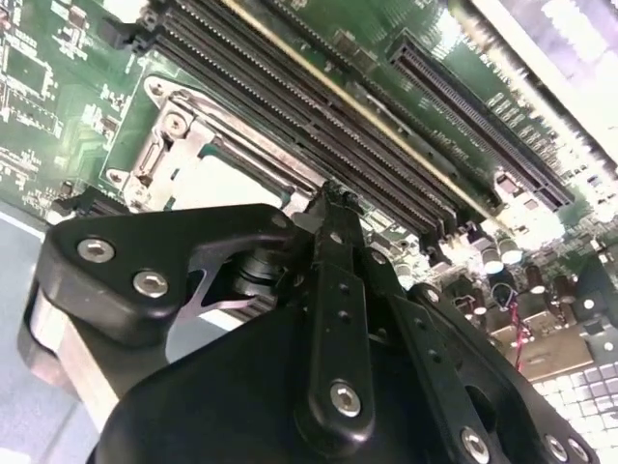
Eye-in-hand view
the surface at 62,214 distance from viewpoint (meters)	0.187
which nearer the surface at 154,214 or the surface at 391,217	surface at 154,214
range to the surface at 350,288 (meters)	0.092
